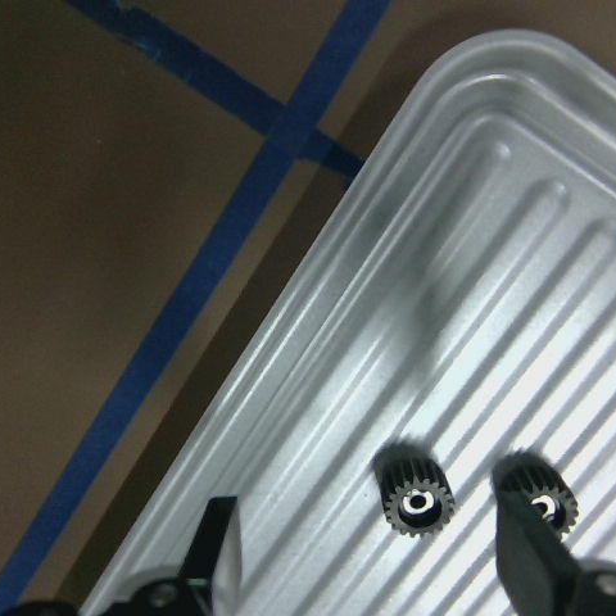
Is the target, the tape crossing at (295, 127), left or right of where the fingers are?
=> Left
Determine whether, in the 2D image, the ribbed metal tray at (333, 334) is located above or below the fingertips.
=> Above
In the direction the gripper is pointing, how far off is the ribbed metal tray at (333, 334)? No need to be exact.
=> About 2 cm
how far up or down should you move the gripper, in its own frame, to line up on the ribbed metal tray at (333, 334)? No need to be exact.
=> Up: 5 cm
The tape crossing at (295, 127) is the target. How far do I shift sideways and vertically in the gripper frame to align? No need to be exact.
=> Left: 2 cm and up: 11 cm
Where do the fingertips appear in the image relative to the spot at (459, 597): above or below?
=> Above
